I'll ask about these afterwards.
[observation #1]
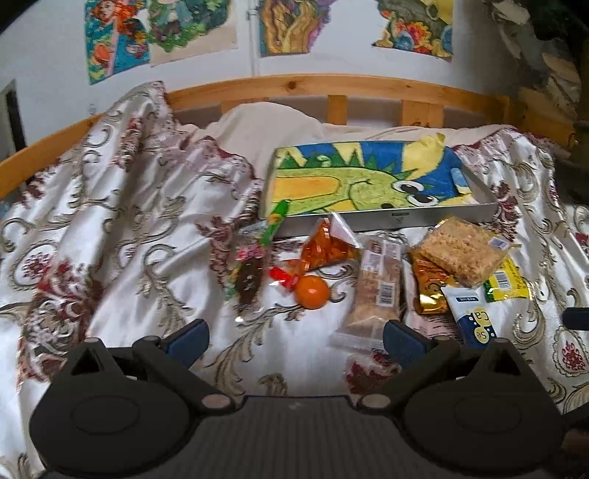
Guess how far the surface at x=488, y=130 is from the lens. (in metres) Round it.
0.49 meters
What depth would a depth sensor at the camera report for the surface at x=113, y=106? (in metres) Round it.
0.40 meters
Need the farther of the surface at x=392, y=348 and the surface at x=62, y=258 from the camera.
the surface at x=62, y=258
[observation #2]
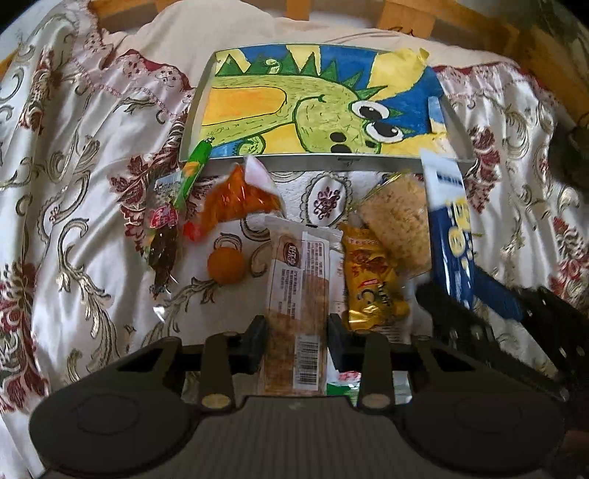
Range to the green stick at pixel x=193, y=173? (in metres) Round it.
0.25 meters
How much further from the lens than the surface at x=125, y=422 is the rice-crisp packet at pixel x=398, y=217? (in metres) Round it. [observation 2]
0.21 meters
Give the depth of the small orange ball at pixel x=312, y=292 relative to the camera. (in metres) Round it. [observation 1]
0.26 meters
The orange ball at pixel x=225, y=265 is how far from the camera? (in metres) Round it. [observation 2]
0.23 meters
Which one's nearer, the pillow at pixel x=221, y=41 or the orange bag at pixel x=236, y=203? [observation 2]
the orange bag
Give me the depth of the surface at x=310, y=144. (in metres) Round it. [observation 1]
0.53 meters
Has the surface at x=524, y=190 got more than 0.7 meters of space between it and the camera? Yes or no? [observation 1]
no
